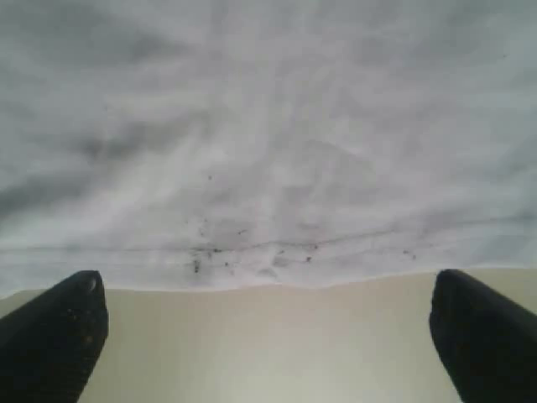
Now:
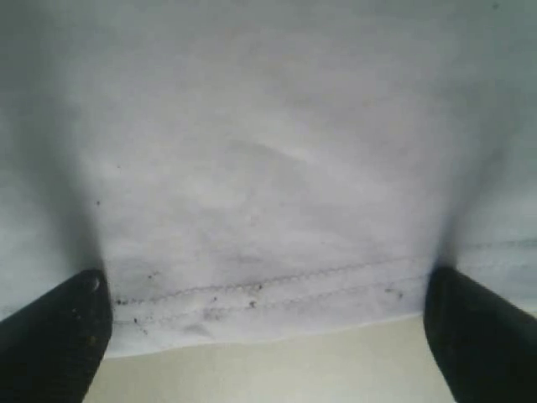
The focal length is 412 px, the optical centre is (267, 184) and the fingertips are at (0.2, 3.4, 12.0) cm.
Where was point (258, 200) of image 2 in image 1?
[322, 182]
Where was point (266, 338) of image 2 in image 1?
[316, 283]
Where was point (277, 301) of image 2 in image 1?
[326, 257]
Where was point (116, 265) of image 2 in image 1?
[216, 224]
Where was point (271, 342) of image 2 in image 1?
[319, 287]
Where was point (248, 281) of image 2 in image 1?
[307, 242]
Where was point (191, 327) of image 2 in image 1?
[264, 271]
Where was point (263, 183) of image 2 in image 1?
[328, 171]
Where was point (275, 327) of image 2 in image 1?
[323, 275]
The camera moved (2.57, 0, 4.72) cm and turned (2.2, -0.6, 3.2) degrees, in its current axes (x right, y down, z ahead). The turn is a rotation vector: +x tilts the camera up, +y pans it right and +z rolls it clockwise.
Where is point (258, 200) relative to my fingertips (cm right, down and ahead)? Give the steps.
Same point in image 1: (322, 182)
Lens distortion: small
With the camera's turn undone = (322, 182) rotated by (-2.2, 0.6, -3.2) degrees = (327, 195)
Shift in x = 327 − 258 = 69 px
Pixels from centre = 327 − 267 = 60 px
Depth = (focal length × move right − pixels from centre × move ahead) ÷ shift = (412 × 2.57 − 60 × 4.72) ÷ 69 = (1058.84 − 283.2) ÷ 69 = 775.64 ÷ 69 = 11.2 cm
Right of the camera = (x − centre x) × depth ÷ focal length = (258 − 267) × 11.2 ÷ 412 = -0.2 cm
Down from the camera = (y − centre y) × depth ÷ focal length = (200 − 184) × 11.2 ÷ 412 = 0.4 cm
Offset = (right, down, depth) − fingertips = (-0.2, 0.4, 11.2) − (0.2, 3.4, 12.0) = (-0.4, -3.0, -0.8) cm
Between the fingers? no
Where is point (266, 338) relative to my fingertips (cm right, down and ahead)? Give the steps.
Same point in image 1: (316, 283)
Lens distortion: small
With the camera's turn undone = (316, 283) rotated by (-2.2, 0.6, -3.2) degrees = (327, 297)
Shift in x = 327 − 266 = 61 px
Pixels from centre = 327 − 267 = 60 px
Depth = (focal length × move right − pixels from centre × move ahead) ÷ shift = (412 × 2.57 − 60 × 4.72) ÷ 61 = (1058.84 − 283.2) ÷ 61 = 775.64 ÷ 61 = 12.7 cm
Right of the camera = (x − centre x) × depth ÷ focal length = (266 − 267) × 12.7 ÷ 412 = 0.0 cm
Down from the camera = (y − centre y) × depth ÷ focal length = (338 − 184) × 12.7 ÷ 412 = 4.7 cm
Offset = (right, down, depth) − fingertips = (0.0, 4.7, 12.7) − (0.2, 3.4, 12.0) = (-0.2, 1.3, 0.7) cm
Between the fingers? maybe
